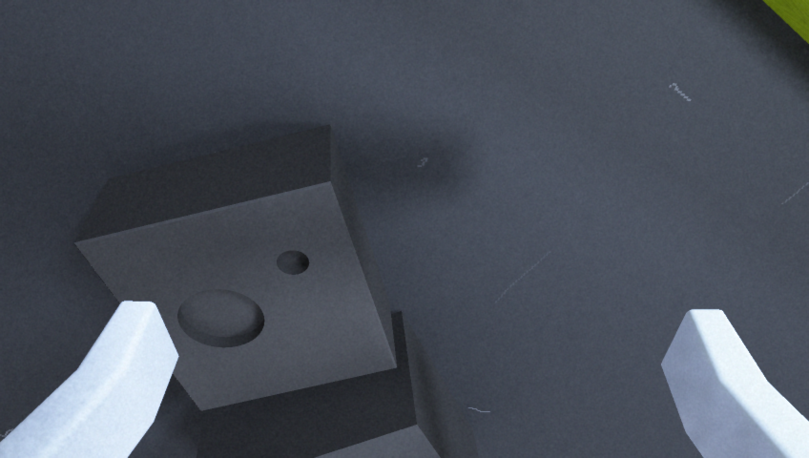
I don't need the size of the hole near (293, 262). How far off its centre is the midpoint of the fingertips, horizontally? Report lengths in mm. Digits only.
27
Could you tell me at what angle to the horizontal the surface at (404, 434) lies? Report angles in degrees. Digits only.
1
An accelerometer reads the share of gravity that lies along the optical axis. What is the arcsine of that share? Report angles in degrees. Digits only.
52
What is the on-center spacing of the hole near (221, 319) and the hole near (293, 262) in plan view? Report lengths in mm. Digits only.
27
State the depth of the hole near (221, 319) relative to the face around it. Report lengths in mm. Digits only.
4
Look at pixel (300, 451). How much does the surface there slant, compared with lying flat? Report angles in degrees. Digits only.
90
